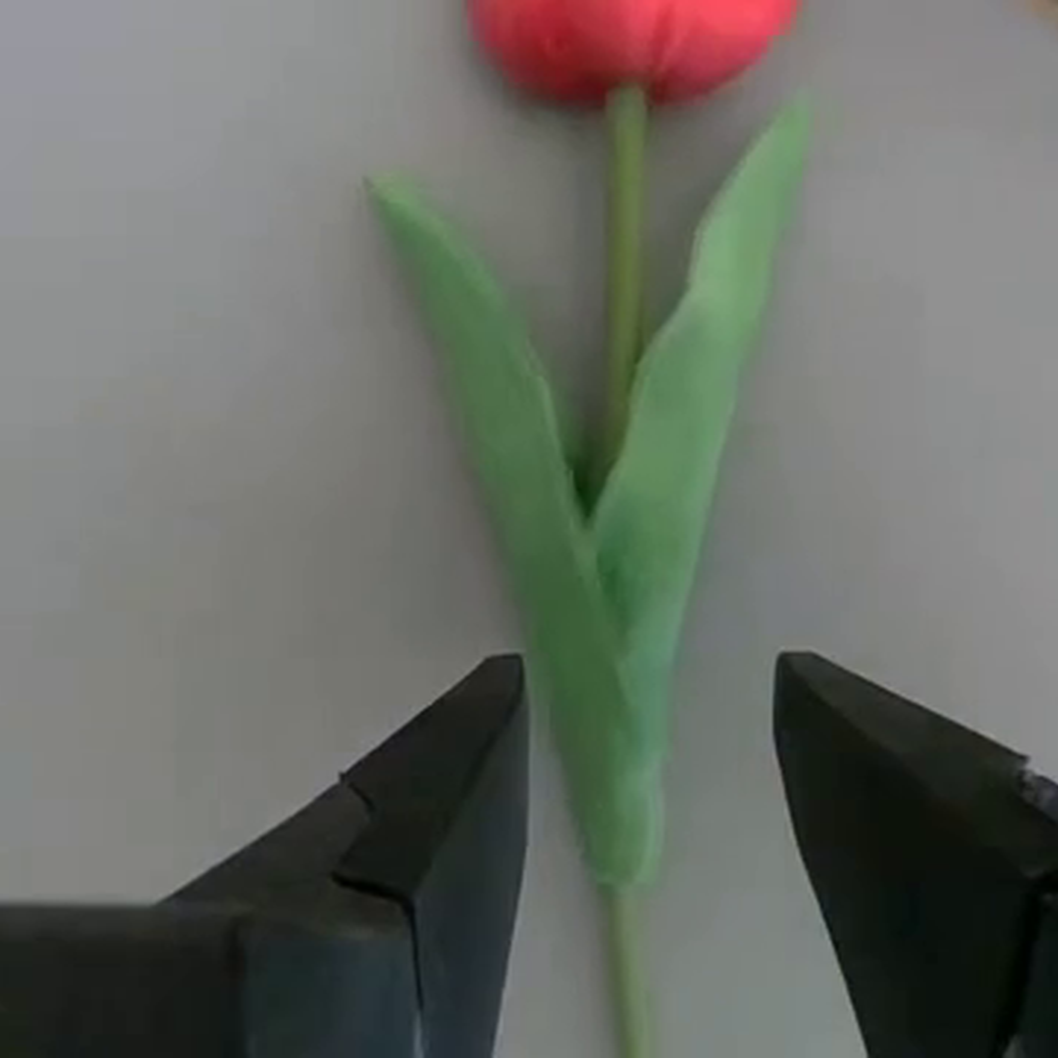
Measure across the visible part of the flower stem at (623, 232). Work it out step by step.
True size ~ 4.7 cm
Opposite edges: (613, 466), (630, 88)
Size in pixels = sqrt((630 - 613)**2 + (466 - 88)**2) = 378 px
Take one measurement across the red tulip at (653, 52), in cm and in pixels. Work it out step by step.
True size ~ 3.3 cm
Opposite edges: (492, 52), (762, 52)
Size in pixels = 762 - 492 = 270 px
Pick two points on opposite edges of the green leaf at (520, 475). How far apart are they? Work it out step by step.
True size ~ 9.8 cm
Opposite edges: (436, 213), (649, 873)
Size in pixels = sqrt((649 - 436)**2 + (873 - 213)**2) = 694 px
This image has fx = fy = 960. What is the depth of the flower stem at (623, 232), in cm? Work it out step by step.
Distance from the camera = focal length * true size / size in pixels = 960 * 4.7 / 378 = 11.9 cm
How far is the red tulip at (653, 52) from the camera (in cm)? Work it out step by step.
Distance from the camera = focal length * true size / size in pixels = 960 * 3.3 / 270 = 11.7 cm
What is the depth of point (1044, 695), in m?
0.149
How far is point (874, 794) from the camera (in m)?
0.076
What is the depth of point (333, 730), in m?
0.140
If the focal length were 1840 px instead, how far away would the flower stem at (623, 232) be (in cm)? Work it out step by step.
Distance from the camera = focal length * true size / size in pixels = 1840 * 4.7 / 378 = 22.9 cm
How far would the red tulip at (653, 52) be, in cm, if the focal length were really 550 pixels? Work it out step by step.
Distance from the camera = focal length * true size / size in pixels = 550 * 3.3 / 270 = 6.7 cm
